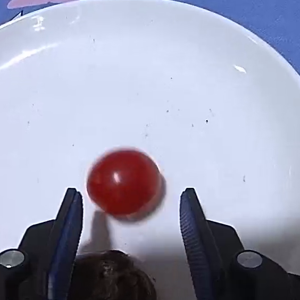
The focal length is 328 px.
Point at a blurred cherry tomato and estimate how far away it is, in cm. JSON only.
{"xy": [124, 182], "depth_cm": 13.1}
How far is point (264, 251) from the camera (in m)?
0.119
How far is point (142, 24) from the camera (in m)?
0.208
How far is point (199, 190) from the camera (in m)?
0.150
